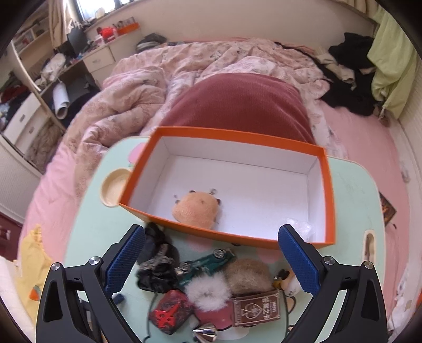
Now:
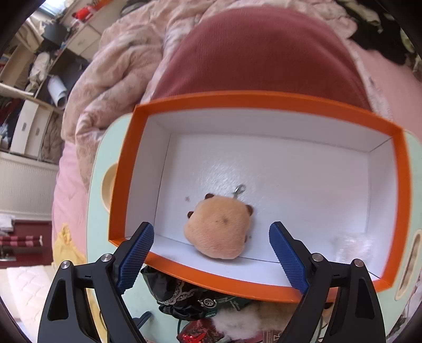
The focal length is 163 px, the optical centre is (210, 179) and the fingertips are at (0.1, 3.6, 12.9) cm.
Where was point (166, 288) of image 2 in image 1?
[151, 250]
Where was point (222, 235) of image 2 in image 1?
[199, 209]
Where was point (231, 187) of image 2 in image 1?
[207, 189]
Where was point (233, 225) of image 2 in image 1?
[207, 204]
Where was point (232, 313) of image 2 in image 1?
[204, 278]
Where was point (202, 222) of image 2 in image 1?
[186, 201]
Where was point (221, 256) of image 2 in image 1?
[198, 224]
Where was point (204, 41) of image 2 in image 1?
[203, 95]
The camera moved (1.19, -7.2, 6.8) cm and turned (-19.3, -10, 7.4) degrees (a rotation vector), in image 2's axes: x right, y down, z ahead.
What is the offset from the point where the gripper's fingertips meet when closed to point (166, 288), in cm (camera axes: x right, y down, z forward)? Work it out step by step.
In image 1: (151, 250)
Lens distortion: too large to triangulate
Depth ≈ 11.4 cm
Right of the camera ≈ -3.9 cm
Down from the camera ≈ 9.4 cm
From the fingertips = (right, down, depth) - fingertips = (-3.9, 9.4, 11.4) - (0.1, 3.6, 12.9) = (-4.0, 5.8, -1.5) cm
Would the fingertips close on that exact spot? no
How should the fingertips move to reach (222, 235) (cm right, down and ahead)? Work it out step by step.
In image 1: (199, 209)
Lens distortion: small
Without the rotation = (199, 209) rotated by (19.3, 10, -7.4) degrees = (228, 153)
Shift in y = 153 - 235 = -82 px
Pixels from centre = 153 - 179 = -26 px
Depth = (focal length * move down - pixels from centre * move ahead) / shift = (163 * (-7.2) - (-26) * 6.8) / (-82) = (-1173.6 - (-176.8)) / (-82) = -996.8 / (-82) = 12.2 cm
Right of the camera ≈ 0.9 cm
Down from the camera ≈ 4.4 cm
From the fingertips = (right, down, depth) - fingertips = (0.9, 4.4, 12.2) - (0.1, 3.6, 12.9) = (0.8, 0.8, -0.7) cm
Would the fingertips close on that exact spot? yes
